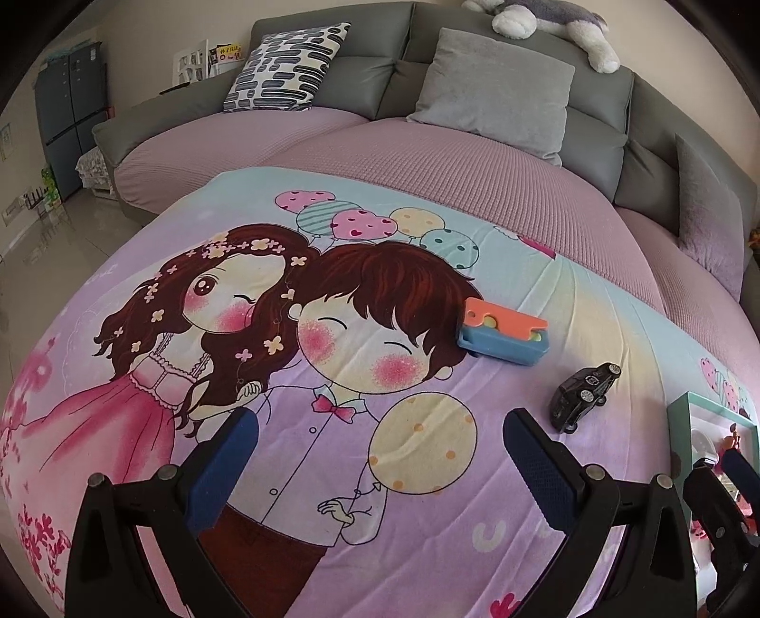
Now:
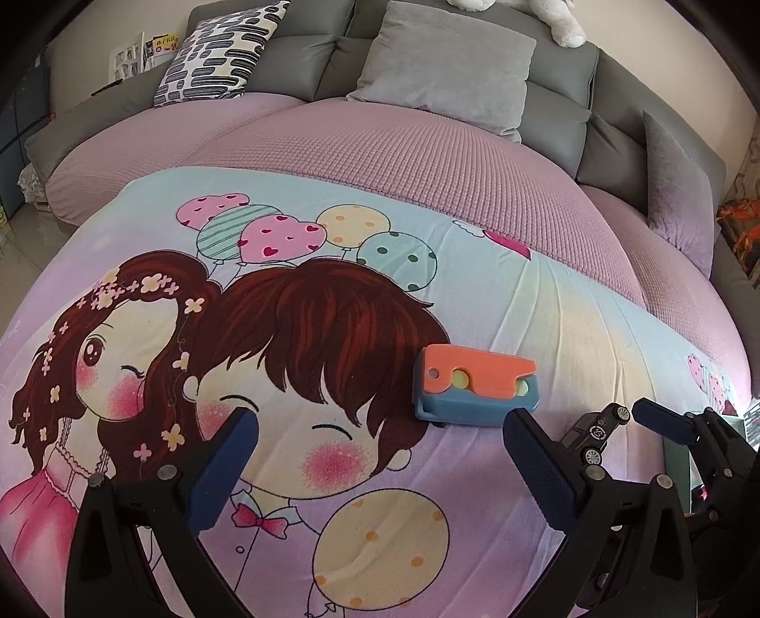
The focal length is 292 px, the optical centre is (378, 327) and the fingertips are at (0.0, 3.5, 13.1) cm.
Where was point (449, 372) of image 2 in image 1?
[482, 316]
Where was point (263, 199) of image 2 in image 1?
[346, 197]
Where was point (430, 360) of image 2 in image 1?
[469, 306]
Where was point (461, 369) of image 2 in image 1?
[490, 316]
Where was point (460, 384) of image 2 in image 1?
[490, 324]
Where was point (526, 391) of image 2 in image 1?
[539, 340]
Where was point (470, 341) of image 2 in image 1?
[500, 306]
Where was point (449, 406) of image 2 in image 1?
[481, 337]
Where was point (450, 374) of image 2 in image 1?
[482, 317]
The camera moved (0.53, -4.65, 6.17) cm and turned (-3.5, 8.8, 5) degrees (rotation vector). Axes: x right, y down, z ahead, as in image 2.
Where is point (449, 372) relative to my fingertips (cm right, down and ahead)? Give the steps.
In image 1: (482, 316)
Lens distortion: small
With the camera's turn undone = (482, 316) rotated by (3.5, -8.8, -5) degrees = (432, 292)
Parallax in y = 292 - 372 = -80 px
Pixels from centre = 292 - 327 = -35 px
Depth = (focal length * move down - pixels from centre * move ahead) / parallax = (292 * (-4.65) - (-35) * 6.17) / (-80) = (-1357.8 - (-215.95)) / (-80) = -1141.85 / (-80) = 14.3 cm
Right of the camera = (x - centre x) * depth / focal length = (449 - 378) * 14.3 / 292 = 3.5 cm
Down from the camera = (y - centre y) * depth / focal length = (372 - 327) * 14.3 / 292 = 2.2 cm
Offset = (right, down, depth) - fingertips = (3.5, 2.2, 14.3) - (0.0, 3.5, 13.1) = (3.5, -1.3, 1.2) cm
Would the fingertips close on that exact spot? maybe
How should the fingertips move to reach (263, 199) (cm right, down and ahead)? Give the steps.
In image 1: (346, 197)
Lens distortion: too large to triangulate
Depth ~ 22.2 cm
Right of the camera ~ -9.9 cm
Down from the camera ~ -11.1 cm
Offset = (right, down, depth) - fingertips = (-9.9, -11.1, 22.2) - (0.0, 3.5, 13.1) = (-9.9, -14.6, 9.1) cm
Would the fingertips close on that exact spot? no
